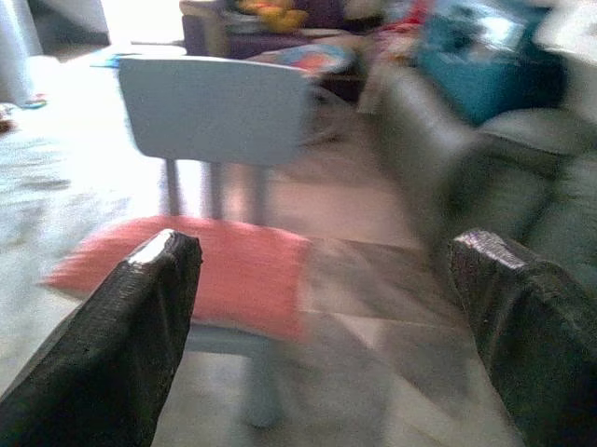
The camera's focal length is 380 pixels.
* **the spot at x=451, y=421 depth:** 843 mm
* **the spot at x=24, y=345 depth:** 899 mm
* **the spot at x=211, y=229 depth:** 732 mm
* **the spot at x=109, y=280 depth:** 80 mm
